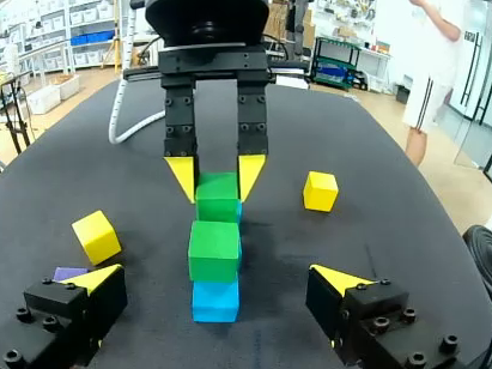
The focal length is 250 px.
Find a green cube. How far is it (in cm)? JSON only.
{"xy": [213, 243], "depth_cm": 15.1}
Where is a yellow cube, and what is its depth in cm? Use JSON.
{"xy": [93, 230], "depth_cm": 18.5}
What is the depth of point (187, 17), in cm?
11.4
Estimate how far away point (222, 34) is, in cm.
13.9
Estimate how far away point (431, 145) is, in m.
2.301
